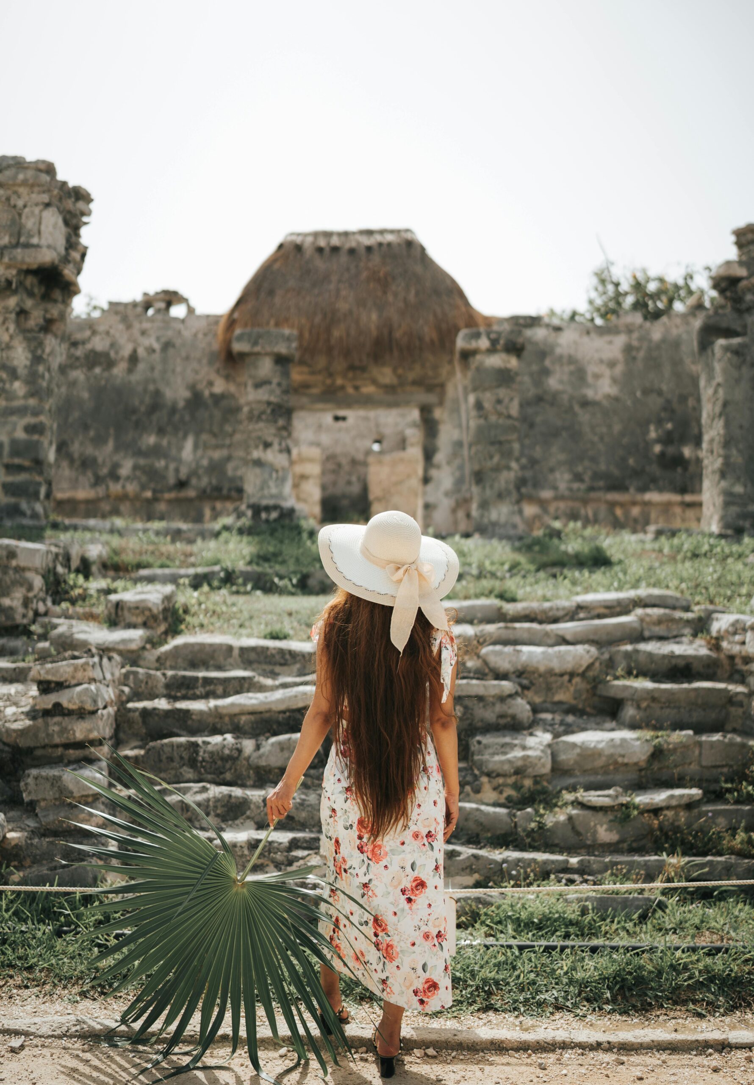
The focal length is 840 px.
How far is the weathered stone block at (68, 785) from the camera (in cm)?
368.9
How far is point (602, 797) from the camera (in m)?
4.000
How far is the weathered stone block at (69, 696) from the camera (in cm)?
385.9
